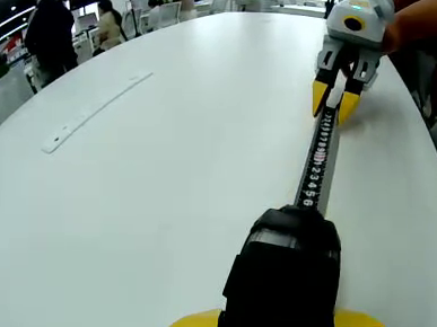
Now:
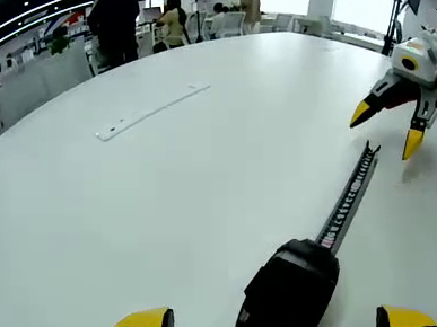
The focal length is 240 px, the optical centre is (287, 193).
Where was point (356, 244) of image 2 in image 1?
[339, 207]
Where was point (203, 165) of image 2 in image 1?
[154, 153]
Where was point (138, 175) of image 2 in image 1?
[87, 180]
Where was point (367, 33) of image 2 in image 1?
[307, 2]
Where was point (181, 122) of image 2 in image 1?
[125, 115]
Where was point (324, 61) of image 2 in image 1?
[266, 33]
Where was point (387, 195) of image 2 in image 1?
[360, 151]
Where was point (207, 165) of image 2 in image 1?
[158, 153]
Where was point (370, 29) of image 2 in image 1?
out of view
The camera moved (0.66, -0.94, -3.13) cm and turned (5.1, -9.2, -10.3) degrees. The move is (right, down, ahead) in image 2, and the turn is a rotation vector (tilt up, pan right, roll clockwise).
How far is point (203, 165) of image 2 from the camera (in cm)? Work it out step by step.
Match in image 1: (154, 153)
Lens distortion: too large to triangulate
Estimated depth: about 31.1 cm
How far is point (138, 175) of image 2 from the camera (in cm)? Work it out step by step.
Match in image 1: (87, 180)
Lens distortion: too large to triangulate
Estimated depth: about 28.7 cm
